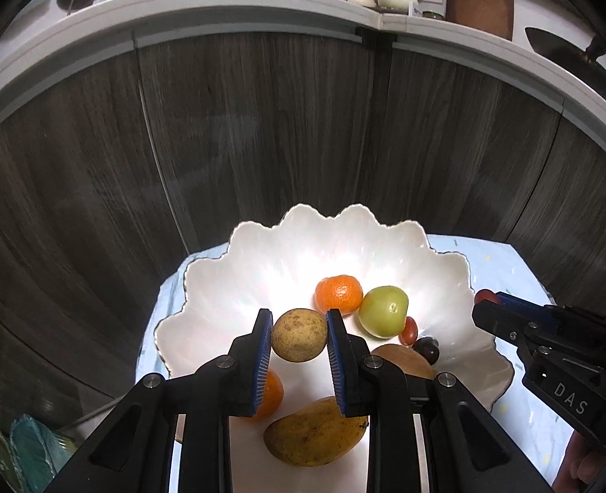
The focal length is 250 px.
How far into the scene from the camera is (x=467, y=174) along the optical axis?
37.5cm

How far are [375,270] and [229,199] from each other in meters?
0.257

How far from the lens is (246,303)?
0.219 m

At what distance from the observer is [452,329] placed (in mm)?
201

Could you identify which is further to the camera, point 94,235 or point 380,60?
point 380,60

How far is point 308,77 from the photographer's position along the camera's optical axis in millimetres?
339

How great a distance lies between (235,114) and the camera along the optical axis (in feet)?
0.992

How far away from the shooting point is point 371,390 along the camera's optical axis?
6.6 cm

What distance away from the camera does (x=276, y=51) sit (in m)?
0.275

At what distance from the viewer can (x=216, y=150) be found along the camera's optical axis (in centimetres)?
31.8

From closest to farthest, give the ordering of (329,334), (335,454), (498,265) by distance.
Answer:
(329,334) < (335,454) < (498,265)

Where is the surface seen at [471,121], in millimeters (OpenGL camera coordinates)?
(298, 222, -317)

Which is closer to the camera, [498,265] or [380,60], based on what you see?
[498,265]

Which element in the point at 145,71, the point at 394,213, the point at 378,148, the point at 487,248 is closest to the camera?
the point at 145,71

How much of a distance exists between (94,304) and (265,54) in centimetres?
46.5

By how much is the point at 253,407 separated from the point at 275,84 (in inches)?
15.23

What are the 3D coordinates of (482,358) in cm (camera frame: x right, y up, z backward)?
(15.9, -9.7, -15.7)

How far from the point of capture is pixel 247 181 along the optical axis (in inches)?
15.33

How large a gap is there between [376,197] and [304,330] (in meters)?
0.546

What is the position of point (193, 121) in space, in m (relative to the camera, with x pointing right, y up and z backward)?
(-0.142, 0.164, -0.268)

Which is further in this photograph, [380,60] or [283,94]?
[380,60]

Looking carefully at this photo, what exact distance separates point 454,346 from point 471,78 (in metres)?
0.417

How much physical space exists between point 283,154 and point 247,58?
18.4 cm
